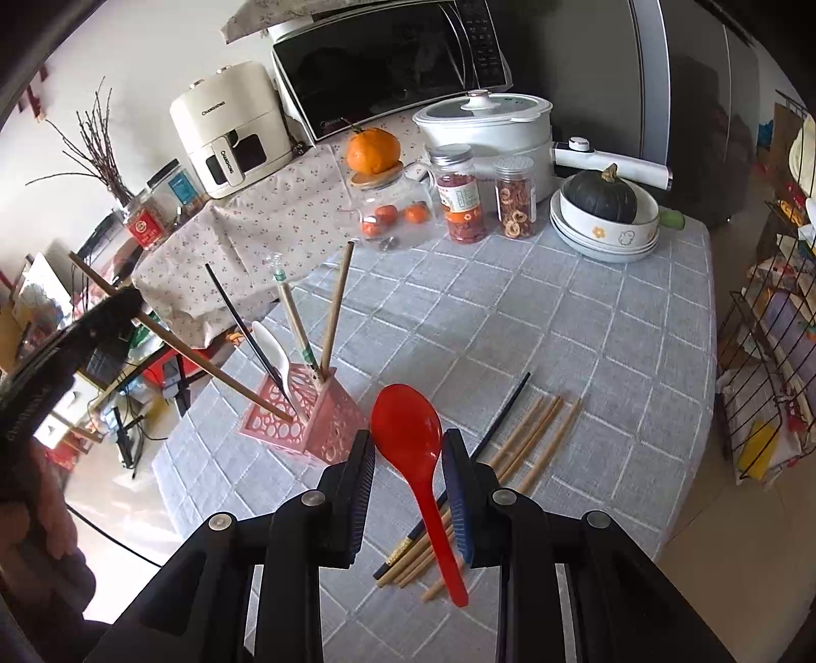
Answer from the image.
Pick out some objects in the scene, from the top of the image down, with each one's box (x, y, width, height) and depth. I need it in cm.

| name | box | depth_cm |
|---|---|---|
| white electric pot | [413, 90, 258, 111] | 33.1 |
| orange pumpkin | [346, 128, 54, 47] | 36.3 |
| glass jar | [428, 144, 59, 99] | 35.2 |
| glass jar | [494, 156, 43, 82] | 37.1 |
| dark green pumpkin | [563, 164, 75, 60] | 29.5 |
| white bowl | [559, 177, 100, 71] | 28.6 |
| white bowl | [550, 191, 109, 63] | 38.9 |
| white bowl | [551, 217, 105, 47] | 34.1 |
| pink utensil holder | [240, 364, 128, 101] | 26.4 |

